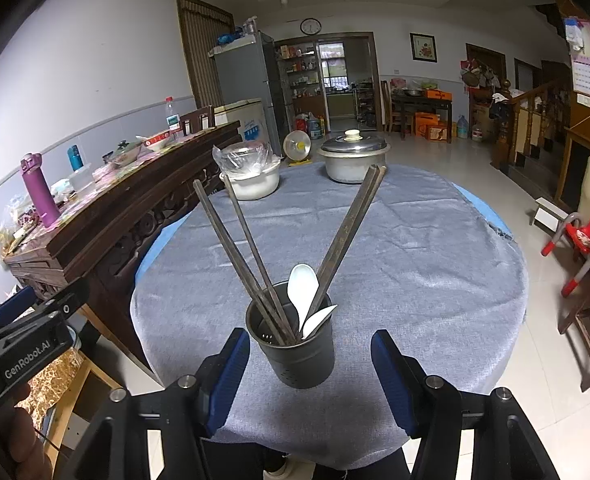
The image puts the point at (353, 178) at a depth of 681 mm.
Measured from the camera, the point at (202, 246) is 547 mm away.
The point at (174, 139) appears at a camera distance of 1013 mm.
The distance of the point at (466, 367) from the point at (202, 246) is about 548 mm.
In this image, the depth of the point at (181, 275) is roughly 472 mm.
